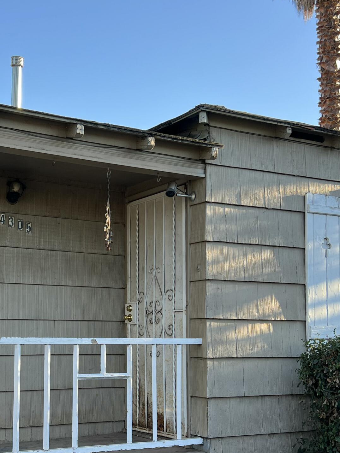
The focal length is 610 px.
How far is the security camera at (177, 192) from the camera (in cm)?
438.7
